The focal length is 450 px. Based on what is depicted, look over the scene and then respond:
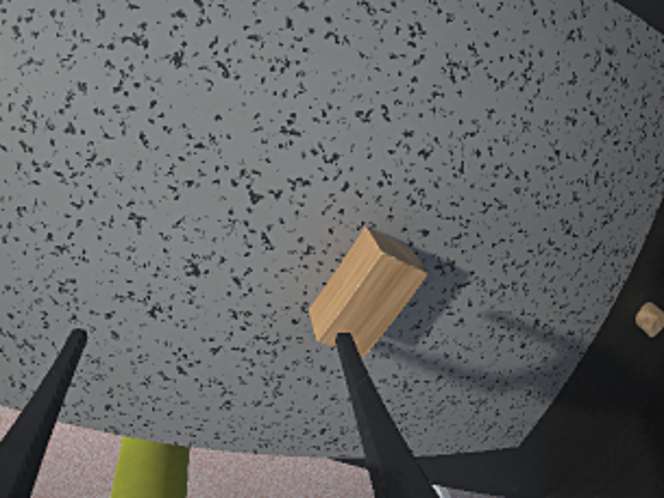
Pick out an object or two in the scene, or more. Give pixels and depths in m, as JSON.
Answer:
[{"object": "block", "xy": [366, 290], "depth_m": 0.232}, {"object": "cylinder", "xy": [652, 318], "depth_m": 0.346}]

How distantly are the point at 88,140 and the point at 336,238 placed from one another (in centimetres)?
14.1

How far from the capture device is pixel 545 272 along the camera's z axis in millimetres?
300

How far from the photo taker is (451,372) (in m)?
0.326

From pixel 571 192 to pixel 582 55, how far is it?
0.290 feet

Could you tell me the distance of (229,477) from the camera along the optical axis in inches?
52.41

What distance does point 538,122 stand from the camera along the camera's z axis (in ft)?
0.798

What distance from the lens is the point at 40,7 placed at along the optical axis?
15.6 centimetres

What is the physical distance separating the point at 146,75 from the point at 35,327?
0.579 feet

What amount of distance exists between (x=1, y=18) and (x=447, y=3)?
225 millimetres

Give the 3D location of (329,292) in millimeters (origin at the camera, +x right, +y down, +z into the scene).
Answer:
(-1, 24, 254)

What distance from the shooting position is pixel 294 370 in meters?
0.291

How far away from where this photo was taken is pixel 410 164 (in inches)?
9.34

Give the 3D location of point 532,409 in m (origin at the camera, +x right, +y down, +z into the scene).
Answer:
(0.193, 0.154, 0.384)

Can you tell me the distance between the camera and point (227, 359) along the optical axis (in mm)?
276
